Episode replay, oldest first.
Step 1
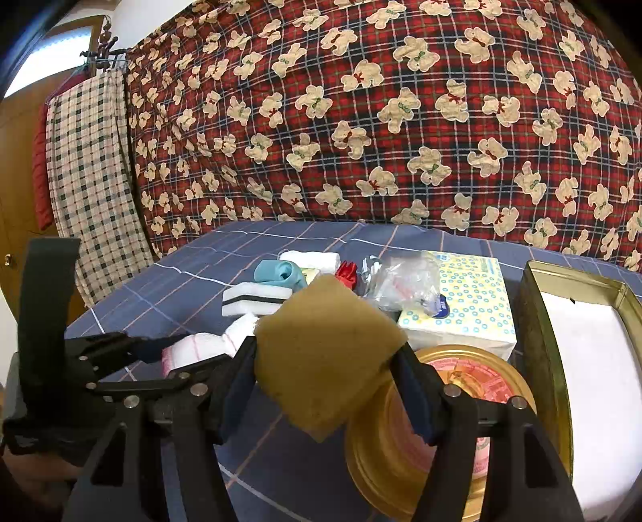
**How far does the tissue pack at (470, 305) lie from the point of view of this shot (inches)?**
Somewhere near 6.5in.

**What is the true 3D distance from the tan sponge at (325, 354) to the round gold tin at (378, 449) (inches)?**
Somewhere around 2.2in.

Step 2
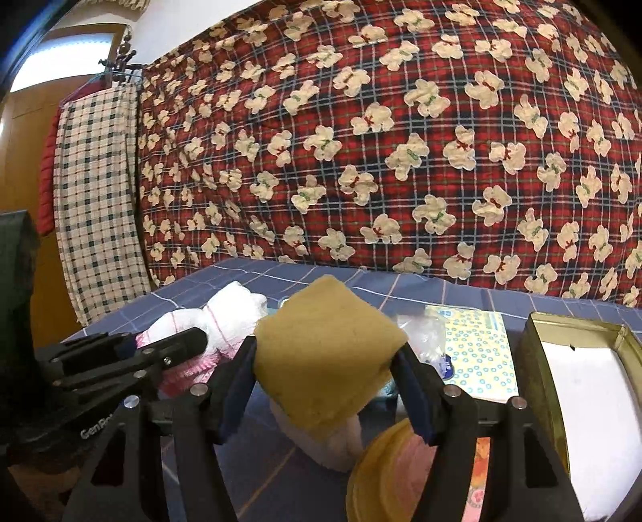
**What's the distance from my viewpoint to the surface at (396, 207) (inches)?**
16.3in.

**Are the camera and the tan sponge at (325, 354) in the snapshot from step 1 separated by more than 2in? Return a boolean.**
True

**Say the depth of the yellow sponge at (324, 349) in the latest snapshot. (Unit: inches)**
About 4.0in from the camera.

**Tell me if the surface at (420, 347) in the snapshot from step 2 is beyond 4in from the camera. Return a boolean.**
True

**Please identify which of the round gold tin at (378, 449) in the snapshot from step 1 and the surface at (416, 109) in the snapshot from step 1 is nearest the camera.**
The closer one is the round gold tin at (378, 449) in the snapshot from step 1.

